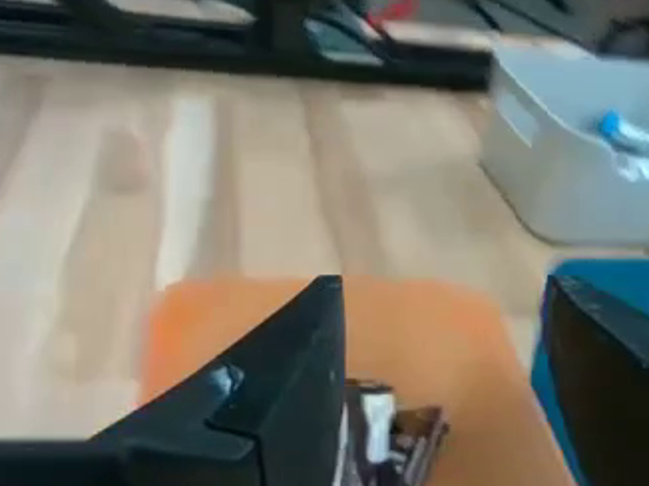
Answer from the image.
Would moving the gripper 30 cm in its pointing direction leave it still before the orange rectangular plastic bin seen at <429, 343>? no
Say the move that gets the fingers lined up with the orange rectangular plastic bin seen at <429, 343>. Answer in cm. It needs 0.0 cm left and 9.4 cm down.
